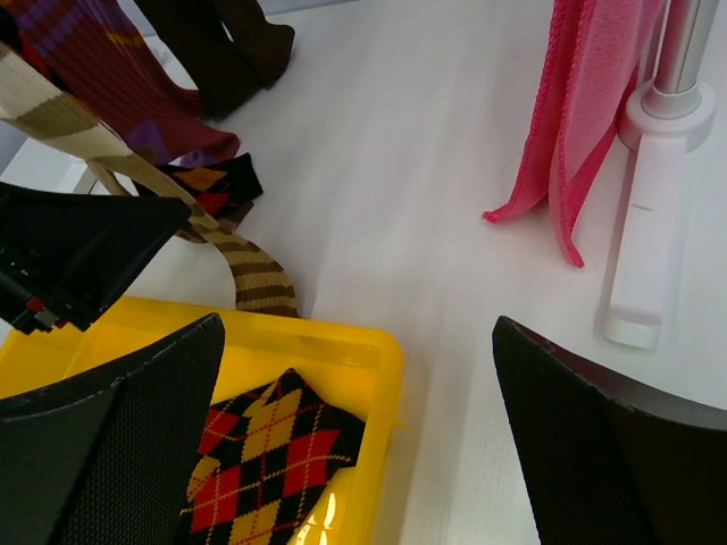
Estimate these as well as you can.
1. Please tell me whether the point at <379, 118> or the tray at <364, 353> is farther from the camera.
The point at <379, 118> is the more distant one.
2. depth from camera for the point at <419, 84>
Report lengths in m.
The depth is 0.449 meters.
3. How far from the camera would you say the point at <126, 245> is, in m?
0.225 meters, roughly.
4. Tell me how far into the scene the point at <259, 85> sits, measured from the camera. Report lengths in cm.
Approximately 53.0 centimeters.
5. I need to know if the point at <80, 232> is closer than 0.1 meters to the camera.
nope
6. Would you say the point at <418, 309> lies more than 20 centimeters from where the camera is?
yep
